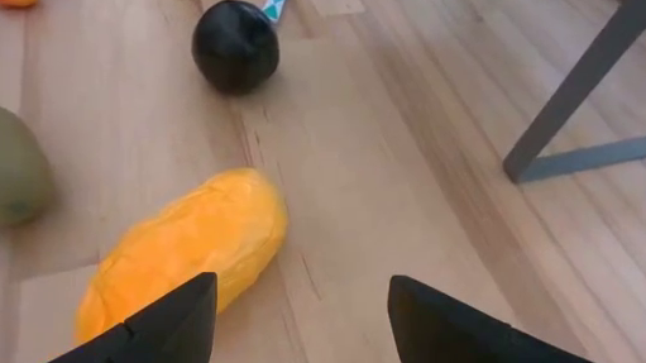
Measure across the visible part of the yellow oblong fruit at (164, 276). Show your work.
Actual size ≈ 10.6 cm
Endpoints: (77, 333), (282, 201)
Size in the image = √((282 − 77)² + (333 − 201)²) = 244 px
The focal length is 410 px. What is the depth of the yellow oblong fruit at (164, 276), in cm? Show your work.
Distance = focal length × actual size / size in the image = 410 × 10.6 / 244 = 17.8 cm
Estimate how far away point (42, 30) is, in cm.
31.4
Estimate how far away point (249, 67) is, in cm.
26.0
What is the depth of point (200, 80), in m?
0.292
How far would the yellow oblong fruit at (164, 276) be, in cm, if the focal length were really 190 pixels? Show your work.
Distance = focal length × actual size / size in the image = 190 × 10.6 / 244 = 8.3 cm
